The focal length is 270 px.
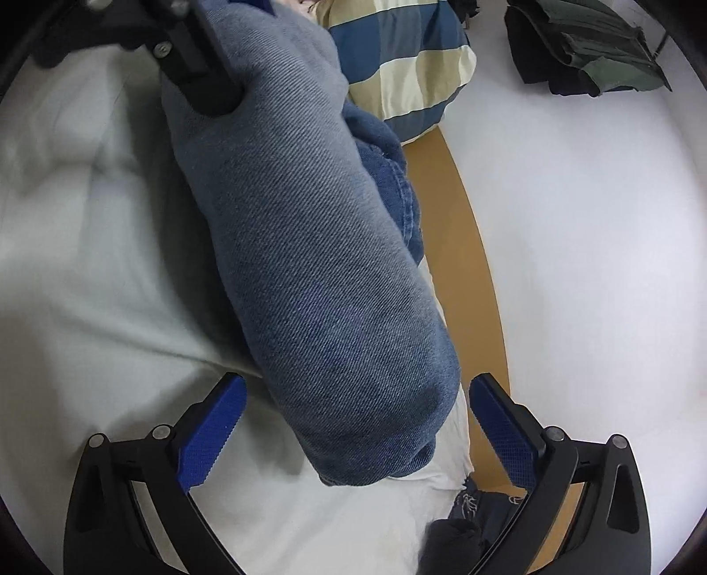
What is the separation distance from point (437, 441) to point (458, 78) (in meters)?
0.921

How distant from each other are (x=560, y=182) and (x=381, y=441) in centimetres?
108.5

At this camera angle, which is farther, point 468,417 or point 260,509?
point 468,417

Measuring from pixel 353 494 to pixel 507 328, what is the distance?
2.856 feet

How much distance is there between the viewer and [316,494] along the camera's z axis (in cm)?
12.5

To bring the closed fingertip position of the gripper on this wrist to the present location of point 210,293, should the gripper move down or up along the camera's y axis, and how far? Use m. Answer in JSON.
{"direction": "up", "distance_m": 0.038}

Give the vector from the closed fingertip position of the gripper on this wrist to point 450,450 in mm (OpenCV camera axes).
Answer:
(212, 314, 391)

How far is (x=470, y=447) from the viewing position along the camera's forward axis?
0.867 metres

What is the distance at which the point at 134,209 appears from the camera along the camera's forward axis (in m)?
0.071

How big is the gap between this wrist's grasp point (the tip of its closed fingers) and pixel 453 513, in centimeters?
60.8

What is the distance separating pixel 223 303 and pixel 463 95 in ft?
3.835

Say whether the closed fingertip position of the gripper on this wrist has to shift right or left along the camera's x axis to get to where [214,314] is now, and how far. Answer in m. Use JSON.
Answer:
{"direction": "left", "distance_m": 0.059}

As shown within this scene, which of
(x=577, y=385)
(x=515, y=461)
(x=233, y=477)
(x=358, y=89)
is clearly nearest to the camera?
(x=515, y=461)

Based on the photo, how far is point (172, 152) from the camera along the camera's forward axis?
0.089 metres

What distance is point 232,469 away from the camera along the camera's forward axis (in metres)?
0.087

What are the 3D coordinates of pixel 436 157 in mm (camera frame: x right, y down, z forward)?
(290, -503, 866)

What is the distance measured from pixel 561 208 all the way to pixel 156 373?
1.100 m

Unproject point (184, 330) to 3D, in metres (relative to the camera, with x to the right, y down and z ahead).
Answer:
(-0.063, 0.012, 0.085)

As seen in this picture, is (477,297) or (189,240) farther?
(477,297)

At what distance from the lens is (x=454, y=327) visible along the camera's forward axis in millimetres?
902

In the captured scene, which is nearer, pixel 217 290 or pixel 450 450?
pixel 217 290

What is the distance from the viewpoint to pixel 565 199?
0.725m

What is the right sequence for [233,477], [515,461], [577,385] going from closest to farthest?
[515,461], [233,477], [577,385]

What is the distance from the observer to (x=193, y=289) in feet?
0.307

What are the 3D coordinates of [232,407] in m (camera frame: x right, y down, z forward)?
(-0.043, 0.039, 0.082)

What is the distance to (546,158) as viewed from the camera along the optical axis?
0.734 m

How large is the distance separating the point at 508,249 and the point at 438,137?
0.479 m
